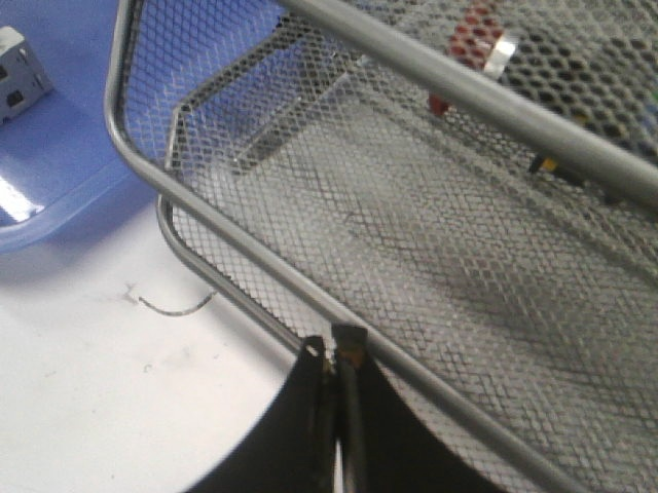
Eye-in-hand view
the surface at <20, 465> distance from lens - 19.3 centimetres
the surface at <116, 306> range from camera - 22.8 centimetres
which nearer the surface at <199, 430> vs the surface at <136, 17> - the surface at <136, 17>
the surface at <629, 64> vs the surface at <215, 384> nearer - the surface at <629, 64>
camera depth of the surface at <65, 324> - 22.3 centimetres
distance the surface at <136, 17> to the surface at <199, 430> - 15.1 centimetres
